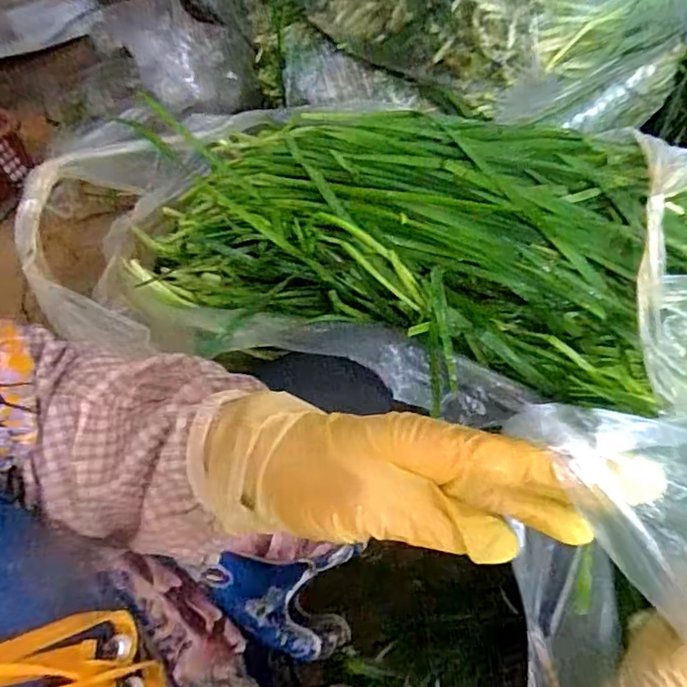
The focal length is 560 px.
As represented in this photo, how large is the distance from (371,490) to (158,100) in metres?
1.145

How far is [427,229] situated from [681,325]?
0.769 feet

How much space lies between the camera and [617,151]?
1.541 feet

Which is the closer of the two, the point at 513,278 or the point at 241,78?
the point at 513,278

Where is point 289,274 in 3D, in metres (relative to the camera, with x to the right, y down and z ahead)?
(-0.047, -0.065, 0.527)

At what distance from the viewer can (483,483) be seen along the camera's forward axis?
0.731 ft

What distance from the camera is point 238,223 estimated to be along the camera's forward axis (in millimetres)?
519

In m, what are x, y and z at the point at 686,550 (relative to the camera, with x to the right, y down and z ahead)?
(0.136, 0.082, 0.214)

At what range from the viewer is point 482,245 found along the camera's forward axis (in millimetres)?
476

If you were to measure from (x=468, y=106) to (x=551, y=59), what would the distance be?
0.120 m

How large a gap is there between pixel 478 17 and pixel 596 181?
27.9 centimetres

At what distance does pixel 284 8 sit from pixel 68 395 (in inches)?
32.12

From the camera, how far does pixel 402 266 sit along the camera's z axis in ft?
1.610

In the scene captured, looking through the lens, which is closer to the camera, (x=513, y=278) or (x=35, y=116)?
(x=513, y=278)

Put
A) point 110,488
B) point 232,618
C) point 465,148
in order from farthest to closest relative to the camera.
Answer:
point 465,148 → point 232,618 → point 110,488

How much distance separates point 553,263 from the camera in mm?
468

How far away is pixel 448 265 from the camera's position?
49.0cm

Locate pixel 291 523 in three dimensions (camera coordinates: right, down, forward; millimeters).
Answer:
(-18, 67, 221)

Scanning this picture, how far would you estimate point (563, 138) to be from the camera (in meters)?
0.487

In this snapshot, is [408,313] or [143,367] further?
[408,313]

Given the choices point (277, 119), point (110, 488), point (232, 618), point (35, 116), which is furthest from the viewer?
point (35, 116)

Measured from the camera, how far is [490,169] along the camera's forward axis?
48.4 centimetres

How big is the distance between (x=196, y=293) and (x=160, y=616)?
27.9cm
